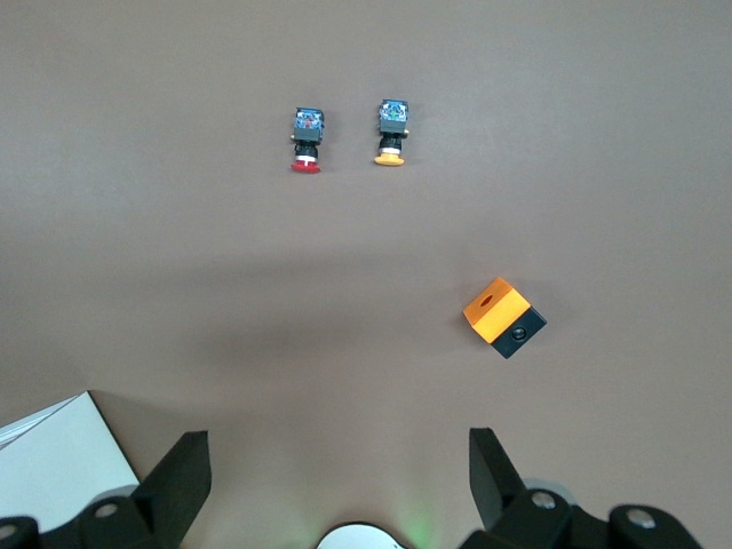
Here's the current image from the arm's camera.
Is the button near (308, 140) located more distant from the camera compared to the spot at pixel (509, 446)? no
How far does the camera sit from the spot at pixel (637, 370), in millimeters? 644
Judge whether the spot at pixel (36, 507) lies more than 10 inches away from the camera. yes
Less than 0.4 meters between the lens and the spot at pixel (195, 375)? no
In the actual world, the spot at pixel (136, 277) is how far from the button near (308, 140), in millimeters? 325
